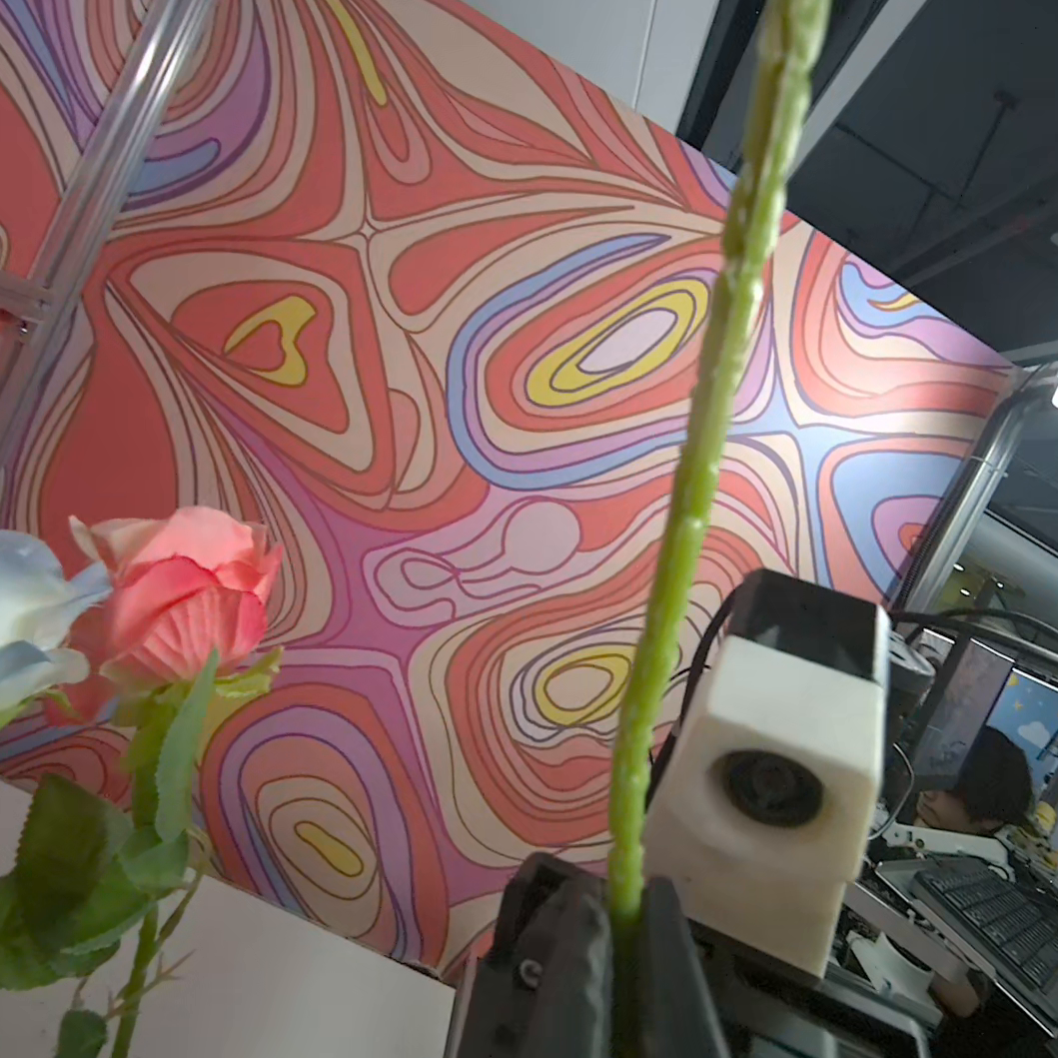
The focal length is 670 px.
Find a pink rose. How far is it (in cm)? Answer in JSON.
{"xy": [191, 567], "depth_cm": 21.9}
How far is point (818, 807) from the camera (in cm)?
14.2
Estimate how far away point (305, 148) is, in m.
0.734
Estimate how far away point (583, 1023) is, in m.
0.068
